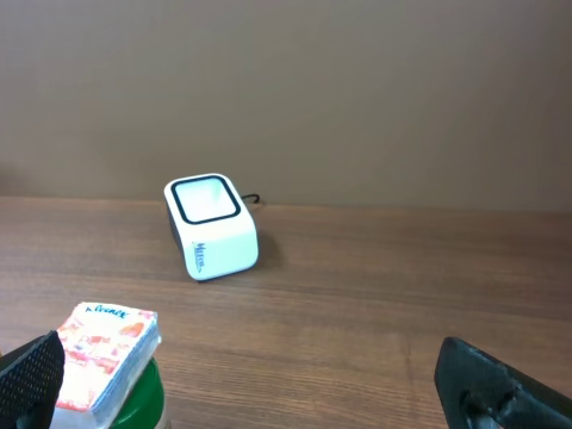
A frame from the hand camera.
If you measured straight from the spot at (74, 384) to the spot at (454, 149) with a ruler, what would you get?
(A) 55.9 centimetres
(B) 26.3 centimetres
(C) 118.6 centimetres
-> (A)
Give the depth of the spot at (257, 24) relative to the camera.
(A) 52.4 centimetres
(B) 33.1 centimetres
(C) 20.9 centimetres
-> (A)
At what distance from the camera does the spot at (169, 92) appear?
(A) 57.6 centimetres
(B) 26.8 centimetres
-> (A)
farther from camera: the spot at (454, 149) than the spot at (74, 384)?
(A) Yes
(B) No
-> (A)
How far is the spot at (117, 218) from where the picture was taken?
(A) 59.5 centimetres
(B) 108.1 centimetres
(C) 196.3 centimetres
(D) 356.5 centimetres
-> (A)
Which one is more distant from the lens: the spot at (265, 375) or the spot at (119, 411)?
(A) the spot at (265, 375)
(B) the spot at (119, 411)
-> (A)
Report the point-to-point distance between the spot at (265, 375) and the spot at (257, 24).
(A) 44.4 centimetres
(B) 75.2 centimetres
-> (A)
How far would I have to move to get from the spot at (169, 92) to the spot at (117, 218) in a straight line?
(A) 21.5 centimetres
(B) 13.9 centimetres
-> (A)
